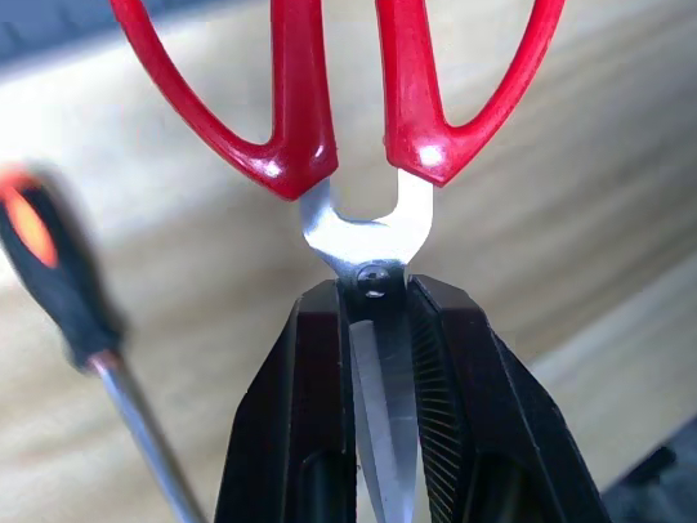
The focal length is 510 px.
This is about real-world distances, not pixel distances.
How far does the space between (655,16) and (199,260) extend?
1.059 feet

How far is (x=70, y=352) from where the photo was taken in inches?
7.44

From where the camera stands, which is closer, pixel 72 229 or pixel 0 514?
pixel 0 514

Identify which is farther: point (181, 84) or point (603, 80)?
point (603, 80)

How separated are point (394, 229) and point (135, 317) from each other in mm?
147

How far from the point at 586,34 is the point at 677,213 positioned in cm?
12.3

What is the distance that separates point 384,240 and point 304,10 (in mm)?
43

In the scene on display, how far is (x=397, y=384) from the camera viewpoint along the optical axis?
0.327ft

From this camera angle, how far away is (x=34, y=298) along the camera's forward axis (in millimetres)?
189

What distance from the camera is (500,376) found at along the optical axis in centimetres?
7.0

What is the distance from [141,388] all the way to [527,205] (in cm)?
19.7

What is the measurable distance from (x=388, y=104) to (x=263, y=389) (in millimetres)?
54

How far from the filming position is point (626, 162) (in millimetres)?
276

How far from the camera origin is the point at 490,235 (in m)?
0.246

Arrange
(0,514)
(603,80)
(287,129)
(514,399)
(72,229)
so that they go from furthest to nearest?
1. (603,80)
2. (72,229)
3. (0,514)
4. (287,129)
5. (514,399)

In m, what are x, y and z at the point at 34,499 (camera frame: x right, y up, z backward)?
(-0.111, -0.084, -0.174)

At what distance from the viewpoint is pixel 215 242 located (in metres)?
0.222

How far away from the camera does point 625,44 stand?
0.310m

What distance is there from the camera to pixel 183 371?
0.656ft

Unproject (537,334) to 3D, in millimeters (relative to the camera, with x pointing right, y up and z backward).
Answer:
(85, -33, -232)

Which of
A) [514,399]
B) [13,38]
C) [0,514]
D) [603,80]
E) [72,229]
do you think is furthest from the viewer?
[603,80]

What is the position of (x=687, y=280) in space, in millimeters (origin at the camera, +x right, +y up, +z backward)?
(168, -9, -256)

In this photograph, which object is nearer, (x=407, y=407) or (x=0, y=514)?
(x=407, y=407)
